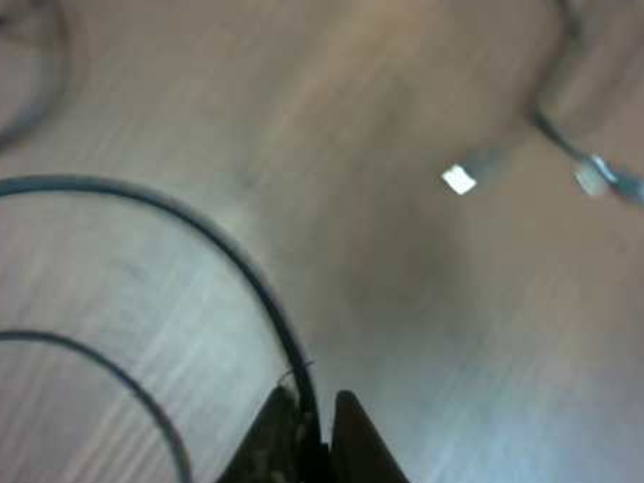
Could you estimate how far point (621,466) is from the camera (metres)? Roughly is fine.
~0.28 m
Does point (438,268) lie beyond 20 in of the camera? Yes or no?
no
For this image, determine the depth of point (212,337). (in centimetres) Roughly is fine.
~27 cm
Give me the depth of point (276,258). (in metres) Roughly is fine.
~0.27 m
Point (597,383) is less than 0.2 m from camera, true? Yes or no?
no
